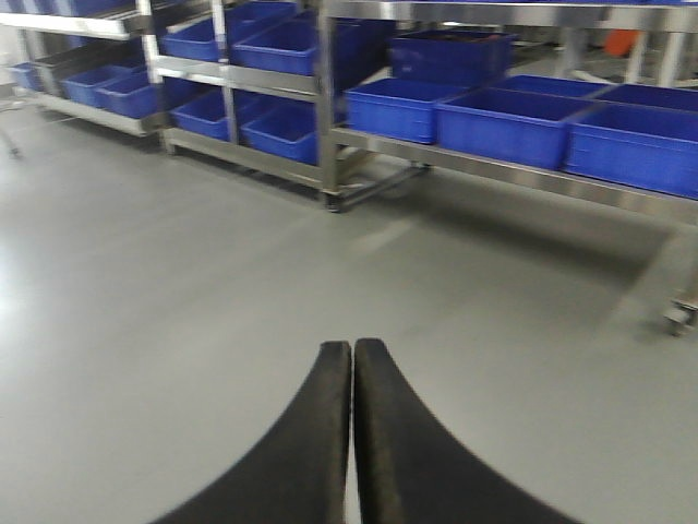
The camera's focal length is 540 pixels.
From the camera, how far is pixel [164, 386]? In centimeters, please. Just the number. 145.8
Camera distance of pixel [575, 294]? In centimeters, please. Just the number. 178.1
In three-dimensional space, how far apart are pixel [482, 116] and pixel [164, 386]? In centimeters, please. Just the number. 131.0
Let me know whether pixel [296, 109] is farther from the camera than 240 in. Nope
